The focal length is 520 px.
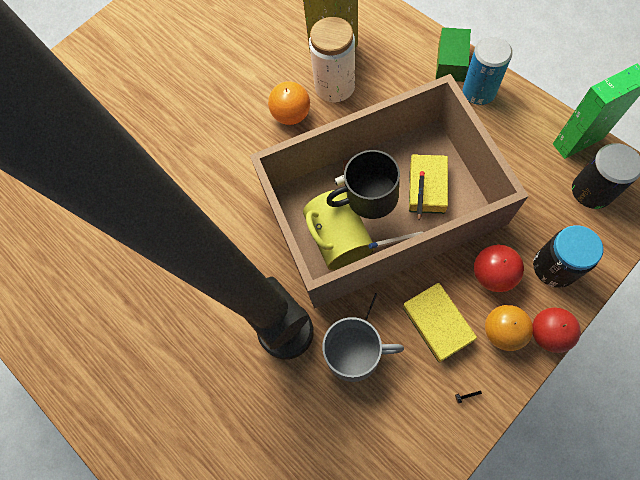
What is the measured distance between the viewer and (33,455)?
171.5 cm

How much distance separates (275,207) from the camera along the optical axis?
2.781 ft

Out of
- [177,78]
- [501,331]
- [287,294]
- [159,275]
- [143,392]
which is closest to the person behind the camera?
[287,294]

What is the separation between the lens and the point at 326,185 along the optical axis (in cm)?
98.5

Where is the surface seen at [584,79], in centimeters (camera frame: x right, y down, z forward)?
(104.9, -63.7, 206.6)

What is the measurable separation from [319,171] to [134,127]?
0.396 metres

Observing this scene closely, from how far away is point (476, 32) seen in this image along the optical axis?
7.152 feet

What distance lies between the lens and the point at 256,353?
0.888 m

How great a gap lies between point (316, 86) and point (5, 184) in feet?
2.129

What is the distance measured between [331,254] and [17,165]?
2.139 ft

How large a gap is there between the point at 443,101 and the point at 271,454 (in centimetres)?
68.2

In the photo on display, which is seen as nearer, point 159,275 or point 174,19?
point 159,275

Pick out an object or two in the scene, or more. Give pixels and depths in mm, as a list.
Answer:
- mug (337, 232): 857 mm
- sponge (439, 322): 855 mm
- jar (568, 256): 796 mm
- can (606, 176): 840 mm

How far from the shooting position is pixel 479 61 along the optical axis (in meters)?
0.921

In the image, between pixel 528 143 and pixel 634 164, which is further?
pixel 528 143

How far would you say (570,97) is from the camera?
2042 mm

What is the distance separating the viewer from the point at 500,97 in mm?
1029

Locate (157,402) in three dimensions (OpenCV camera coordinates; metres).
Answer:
(-0.272, 0.272, 0.871)
